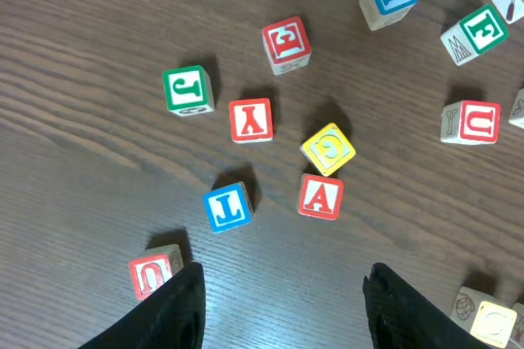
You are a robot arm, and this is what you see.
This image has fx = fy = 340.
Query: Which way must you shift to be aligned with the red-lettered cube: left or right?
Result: left
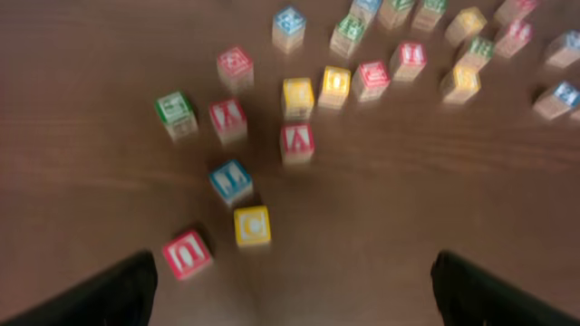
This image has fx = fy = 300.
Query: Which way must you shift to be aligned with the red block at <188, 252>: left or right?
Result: left
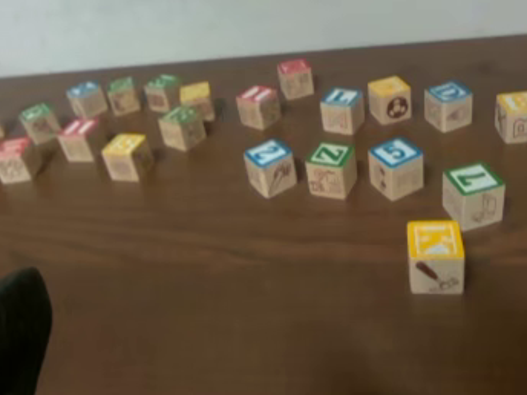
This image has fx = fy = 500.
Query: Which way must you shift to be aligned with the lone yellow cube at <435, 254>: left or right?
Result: right
